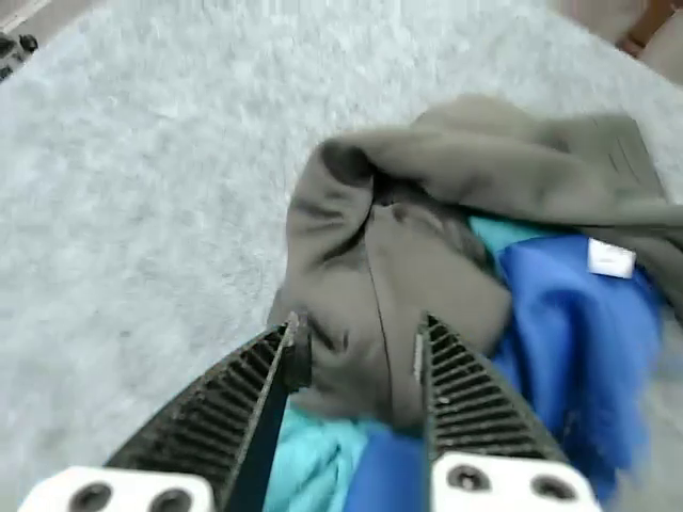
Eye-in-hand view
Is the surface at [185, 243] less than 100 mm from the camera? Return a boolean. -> False
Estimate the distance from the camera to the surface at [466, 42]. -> 261 mm.
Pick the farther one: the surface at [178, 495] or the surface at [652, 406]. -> The surface at [652, 406].
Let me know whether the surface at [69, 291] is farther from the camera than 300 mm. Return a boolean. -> False
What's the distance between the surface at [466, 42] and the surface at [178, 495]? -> 258 mm.
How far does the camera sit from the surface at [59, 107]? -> 264 mm.
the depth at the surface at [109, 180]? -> 249 mm.
